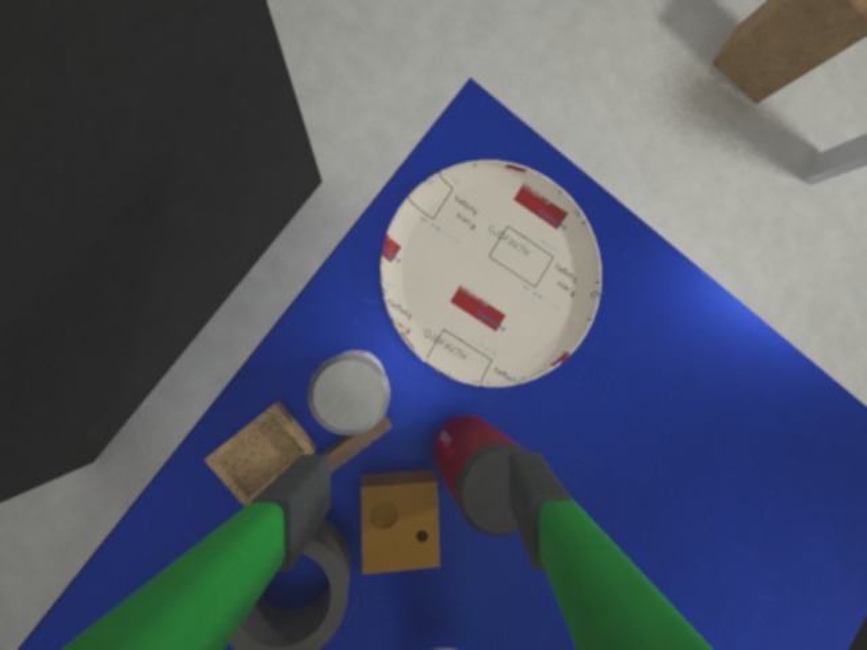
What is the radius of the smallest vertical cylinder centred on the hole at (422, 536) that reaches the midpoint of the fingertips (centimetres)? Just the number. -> 12.7
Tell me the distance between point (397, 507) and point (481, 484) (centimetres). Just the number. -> 11.1
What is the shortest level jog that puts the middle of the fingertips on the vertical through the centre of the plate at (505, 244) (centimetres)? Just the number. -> 15.4
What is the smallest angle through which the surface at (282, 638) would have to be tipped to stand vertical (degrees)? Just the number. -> 0
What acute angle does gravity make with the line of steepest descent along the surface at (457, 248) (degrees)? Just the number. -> 90
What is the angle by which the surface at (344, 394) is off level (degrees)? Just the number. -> 0
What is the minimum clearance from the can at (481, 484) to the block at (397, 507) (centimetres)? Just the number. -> 0.5
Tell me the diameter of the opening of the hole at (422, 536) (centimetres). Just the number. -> 1.1
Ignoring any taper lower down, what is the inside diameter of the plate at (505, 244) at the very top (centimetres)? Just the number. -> 21.8
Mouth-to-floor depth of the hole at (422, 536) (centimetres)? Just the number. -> 2.1
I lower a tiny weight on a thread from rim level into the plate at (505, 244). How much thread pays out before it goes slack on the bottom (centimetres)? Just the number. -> 1.3
